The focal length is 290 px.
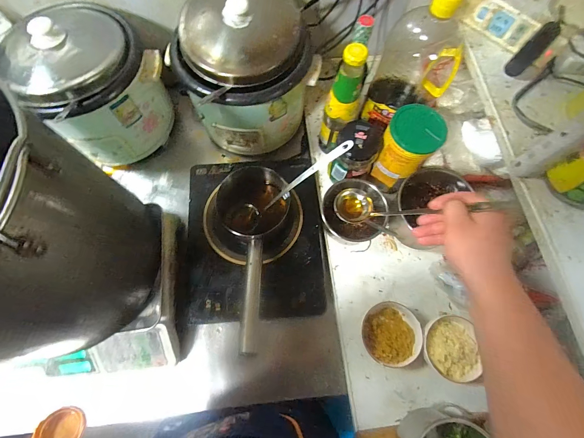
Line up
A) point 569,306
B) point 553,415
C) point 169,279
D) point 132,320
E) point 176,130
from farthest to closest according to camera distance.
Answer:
point 176,130
point 169,279
point 132,320
point 569,306
point 553,415

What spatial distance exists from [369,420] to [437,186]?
1.592 feet

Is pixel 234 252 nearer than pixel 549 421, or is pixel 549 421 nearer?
pixel 549 421

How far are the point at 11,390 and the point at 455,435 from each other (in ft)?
3.032

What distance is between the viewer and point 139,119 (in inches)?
23.27

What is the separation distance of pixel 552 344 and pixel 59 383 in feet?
3.232

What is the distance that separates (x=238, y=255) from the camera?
601 mm

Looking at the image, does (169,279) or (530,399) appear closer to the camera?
(530,399)

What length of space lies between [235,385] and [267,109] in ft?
1.793

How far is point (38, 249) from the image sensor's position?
0.881 ft

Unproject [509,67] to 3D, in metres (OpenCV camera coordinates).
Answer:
(0.345, -0.240, 0.454)

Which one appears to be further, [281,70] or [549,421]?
[281,70]

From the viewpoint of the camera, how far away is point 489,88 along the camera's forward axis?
457 millimetres

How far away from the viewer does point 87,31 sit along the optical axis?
0.500m

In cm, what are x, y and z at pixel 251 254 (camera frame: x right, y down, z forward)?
(-7.5, 6.5, 52.6)

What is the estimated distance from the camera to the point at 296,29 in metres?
0.526

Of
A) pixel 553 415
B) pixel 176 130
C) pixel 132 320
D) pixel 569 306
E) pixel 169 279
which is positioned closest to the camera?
pixel 553 415

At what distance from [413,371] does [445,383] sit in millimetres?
64

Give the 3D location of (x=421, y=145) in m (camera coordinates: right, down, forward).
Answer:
(0.227, -0.128, 0.500)

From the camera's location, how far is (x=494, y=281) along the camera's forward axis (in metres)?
0.310

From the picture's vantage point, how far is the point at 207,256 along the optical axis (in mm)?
595

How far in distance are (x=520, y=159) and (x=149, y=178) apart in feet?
2.444

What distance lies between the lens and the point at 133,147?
0.640 metres
